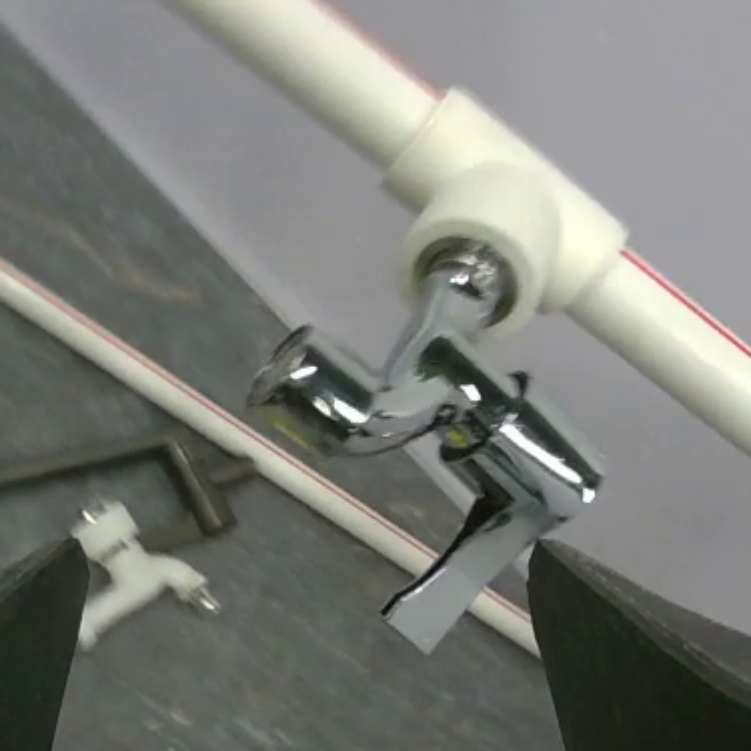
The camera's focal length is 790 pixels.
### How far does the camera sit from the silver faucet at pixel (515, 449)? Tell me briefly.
Maybe 178 millimetres.

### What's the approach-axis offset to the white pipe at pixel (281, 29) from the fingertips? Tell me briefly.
About 135 millimetres.

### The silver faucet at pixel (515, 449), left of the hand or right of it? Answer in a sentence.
I'd say right.

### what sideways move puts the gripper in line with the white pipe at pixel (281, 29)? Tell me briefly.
About 6 millimetres to the left, I think.

